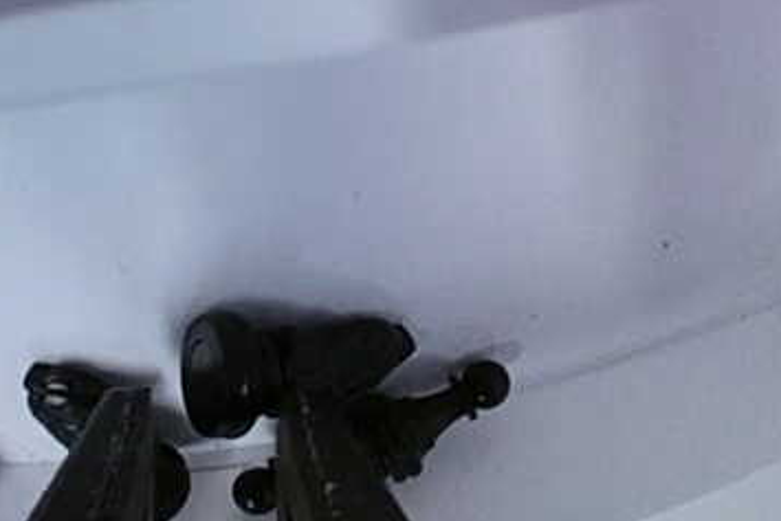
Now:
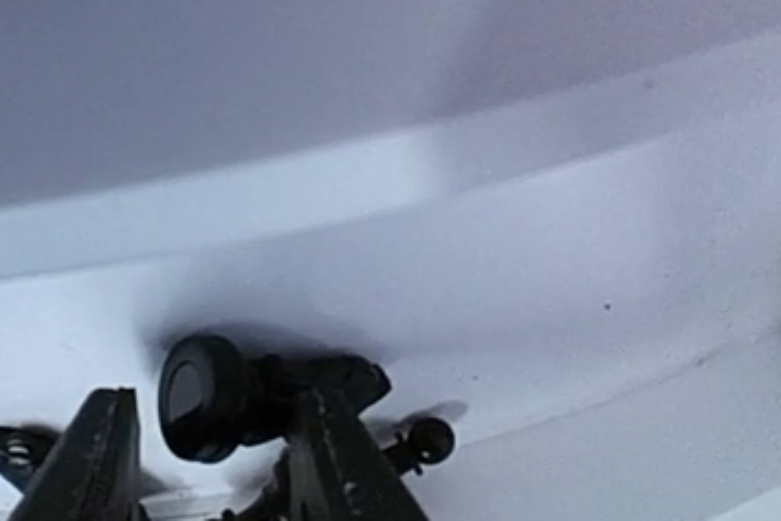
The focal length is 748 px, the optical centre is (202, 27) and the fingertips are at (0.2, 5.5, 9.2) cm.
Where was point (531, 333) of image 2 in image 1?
[589, 267]
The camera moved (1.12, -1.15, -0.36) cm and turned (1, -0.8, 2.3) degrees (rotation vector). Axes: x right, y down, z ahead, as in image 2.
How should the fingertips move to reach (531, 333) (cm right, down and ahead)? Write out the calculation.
Match in image 1: (589, 267)
Lens distortion: too large to triangulate
Estimated depth ≈ 10.1 cm
Right of the camera ≈ 5.1 cm
Down from the camera ≈ 4.7 cm
From the fingertips = (right, down, depth) - fingertips = (5.1, 4.7, 10.1) - (0.2, 5.5, 9.2) = (4.9, -0.8, 0.9) cm
Between the fingers? maybe
